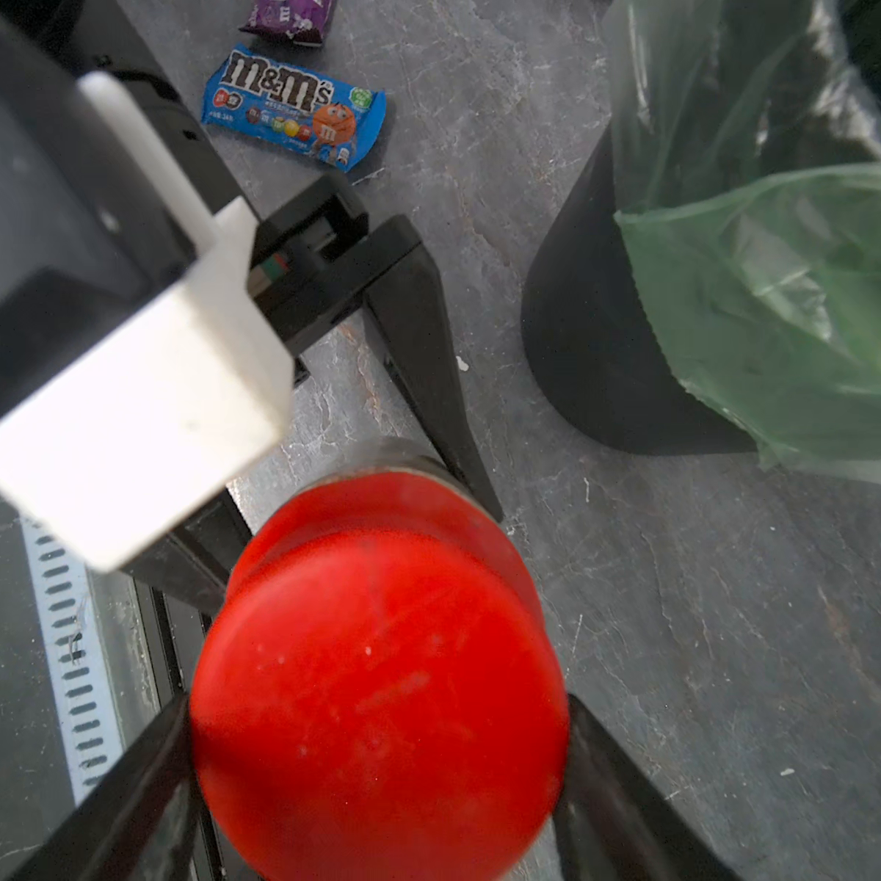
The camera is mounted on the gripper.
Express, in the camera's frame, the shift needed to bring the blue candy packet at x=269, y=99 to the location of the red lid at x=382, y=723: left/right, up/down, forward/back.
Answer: 3 inches to the right, 11 inches down and 11 inches back
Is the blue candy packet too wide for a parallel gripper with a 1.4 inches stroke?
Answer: yes
